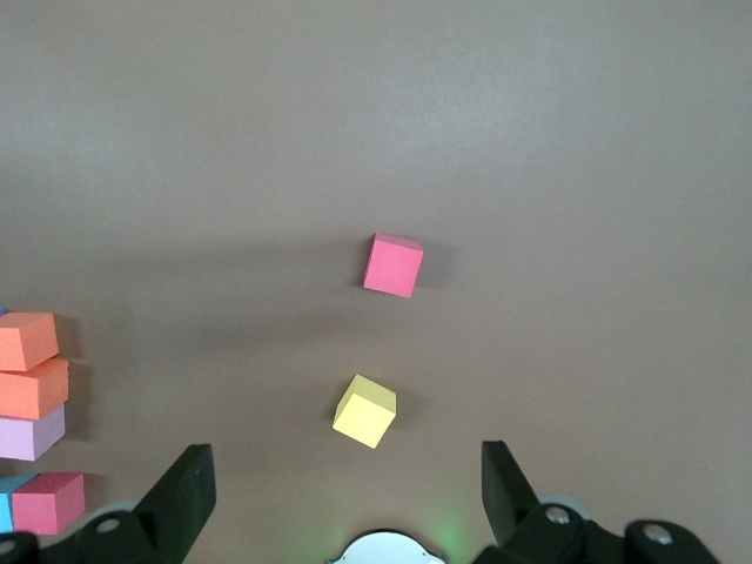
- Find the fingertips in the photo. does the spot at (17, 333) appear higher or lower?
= higher
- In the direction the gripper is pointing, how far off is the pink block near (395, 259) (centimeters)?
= 38.2
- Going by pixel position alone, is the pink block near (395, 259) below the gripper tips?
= no
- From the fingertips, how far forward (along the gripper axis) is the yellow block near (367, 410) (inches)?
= 16.1
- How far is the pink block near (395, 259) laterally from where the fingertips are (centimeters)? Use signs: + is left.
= -3.4
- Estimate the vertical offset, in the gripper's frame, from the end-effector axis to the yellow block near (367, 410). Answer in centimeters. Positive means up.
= -15.3
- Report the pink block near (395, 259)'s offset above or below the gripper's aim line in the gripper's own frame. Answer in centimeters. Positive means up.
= 4.5
